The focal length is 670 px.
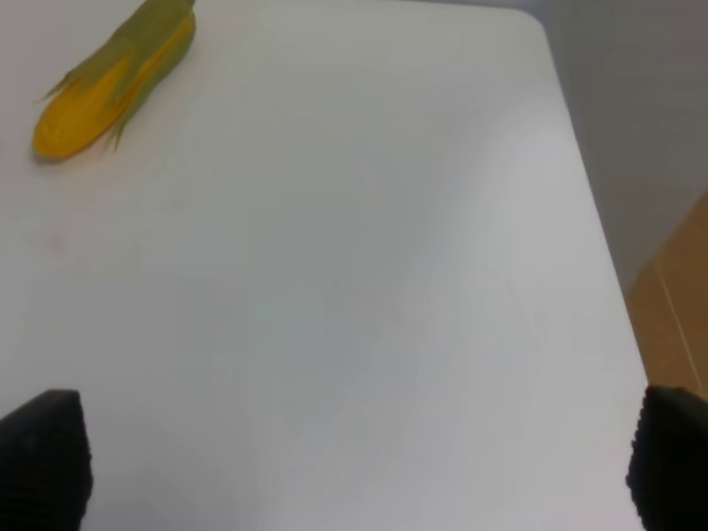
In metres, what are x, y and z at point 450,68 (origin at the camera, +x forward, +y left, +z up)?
(0.601, -0.084, 0.176)

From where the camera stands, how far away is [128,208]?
477 millimetres

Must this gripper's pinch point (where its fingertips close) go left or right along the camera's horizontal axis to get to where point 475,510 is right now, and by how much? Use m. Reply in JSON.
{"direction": "right", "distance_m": 0.063}

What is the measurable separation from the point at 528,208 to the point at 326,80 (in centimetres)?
20.4

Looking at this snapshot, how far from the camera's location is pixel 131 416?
39.0cm

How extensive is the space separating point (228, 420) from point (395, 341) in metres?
0.115

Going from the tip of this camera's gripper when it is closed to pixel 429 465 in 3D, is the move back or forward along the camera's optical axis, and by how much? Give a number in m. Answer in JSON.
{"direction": "forward", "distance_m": 0.269}

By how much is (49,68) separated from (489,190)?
0.367 m

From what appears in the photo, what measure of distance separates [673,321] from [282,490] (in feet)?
4.257

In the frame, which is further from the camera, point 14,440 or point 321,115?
point 321,115

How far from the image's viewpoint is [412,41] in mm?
619

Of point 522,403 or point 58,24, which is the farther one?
point 58,24

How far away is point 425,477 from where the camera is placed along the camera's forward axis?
385mm

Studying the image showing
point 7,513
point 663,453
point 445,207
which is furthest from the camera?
point 445,207

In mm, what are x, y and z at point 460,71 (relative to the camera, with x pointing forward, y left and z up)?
(601, -93, 173)

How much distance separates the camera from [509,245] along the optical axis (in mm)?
488

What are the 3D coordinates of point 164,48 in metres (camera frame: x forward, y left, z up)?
(0.529, 0.149, 0.170)

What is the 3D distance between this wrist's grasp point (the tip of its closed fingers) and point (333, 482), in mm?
275

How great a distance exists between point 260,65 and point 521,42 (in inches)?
9.66

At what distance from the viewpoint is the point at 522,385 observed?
0.423 meters

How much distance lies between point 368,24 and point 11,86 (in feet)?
1.012

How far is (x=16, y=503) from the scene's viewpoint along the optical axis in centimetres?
9.1

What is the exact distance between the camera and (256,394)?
40.5 cm

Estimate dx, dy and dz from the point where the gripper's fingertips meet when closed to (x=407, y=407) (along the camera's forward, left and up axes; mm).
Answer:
(288, -29, -56)

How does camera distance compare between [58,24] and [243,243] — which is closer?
[243,243]

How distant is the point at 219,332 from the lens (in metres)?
0.427

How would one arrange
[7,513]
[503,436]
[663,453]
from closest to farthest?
1. [7,513]
2. [663,453]
3. [503,436]
